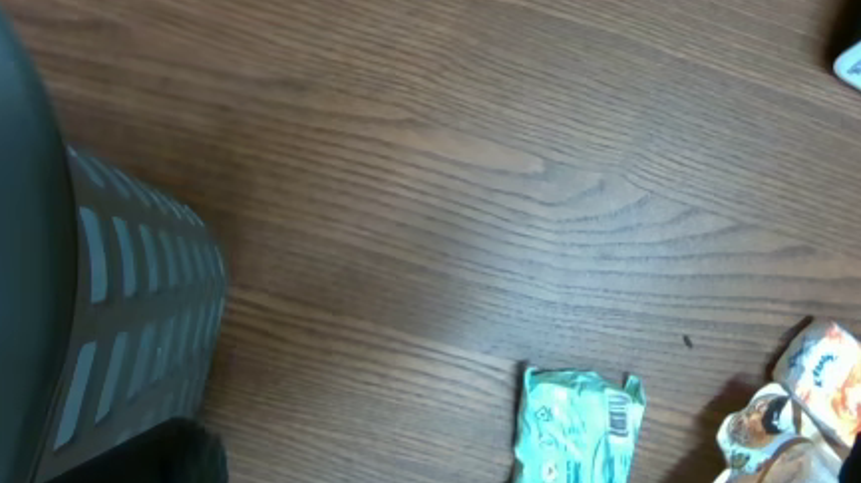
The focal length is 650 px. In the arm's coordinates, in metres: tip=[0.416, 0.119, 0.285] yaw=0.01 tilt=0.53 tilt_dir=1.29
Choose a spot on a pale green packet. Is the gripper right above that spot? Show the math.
Pale green packet: pixel (577, 414)
Spot straight below the gripper: (440, 312)
Offset right in the picture: about 0.077 m
Offset up in the picture: about -0.056 m
Picture right, in the arm's axes = (cos(yaw), sin(yaw)) = (cos(0.01), sin(0.01)) = (1.000, 0.010)
Picture up, in the arm's axes = (-sin(yaw), cos(yaw)) = (-0.010, 1.000)
Move = offset right * picture right + offset up * picture up = 0.077 * (1.000, 0.010) + (-0.056) * (-0.010, 1.000) = (0.078, -0.055) m
Goal = tip + move = (0.416, 0.119) + (0.078, -0.055) = (0.494, 0.064) m
Length of the move = sqrt(0.078^2 + (-0.055)^2) = 0.095 m
Lined up (within 0.02 m)? 0.095 >= 0.02, so no
